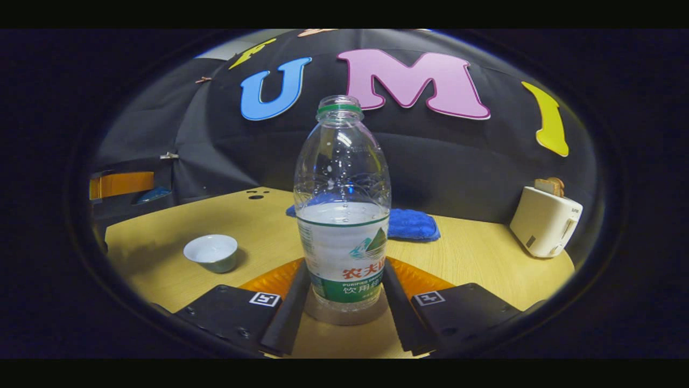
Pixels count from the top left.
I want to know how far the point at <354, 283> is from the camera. About 10.3cm
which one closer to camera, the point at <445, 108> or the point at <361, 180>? The point at <361, 180>
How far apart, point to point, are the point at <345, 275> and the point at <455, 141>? About 44.4cm
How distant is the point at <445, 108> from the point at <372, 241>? About 43.4cm
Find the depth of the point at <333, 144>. About 8.9cm
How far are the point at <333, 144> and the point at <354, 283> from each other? About 10.5cm
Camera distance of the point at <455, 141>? About 31.9cm
